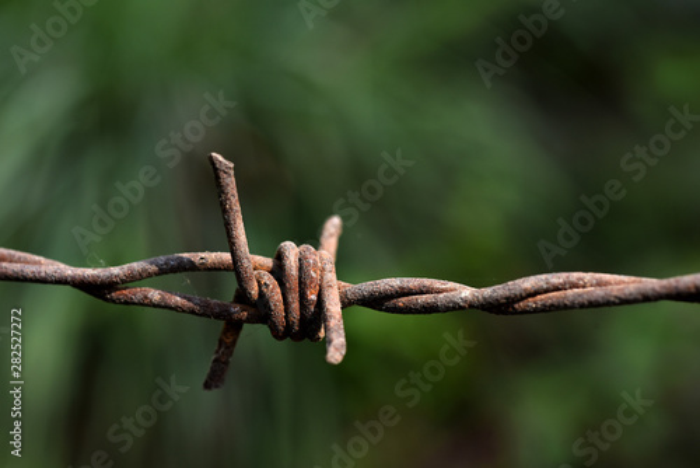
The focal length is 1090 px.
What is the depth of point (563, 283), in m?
0.12
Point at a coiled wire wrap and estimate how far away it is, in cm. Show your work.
Pixel: (280, 287)
Opposite edges: (213, 153), (331, 363)
Size in pixels = √((331 - 213)² + (363 - 153)²) = 241 px
True size ≈ 2.7 cm
Depth = focal length · true size / size in pixels = 1090 · 2.7 / 241 = 12.2 cm
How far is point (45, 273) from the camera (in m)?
0.13
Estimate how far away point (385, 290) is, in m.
0.12
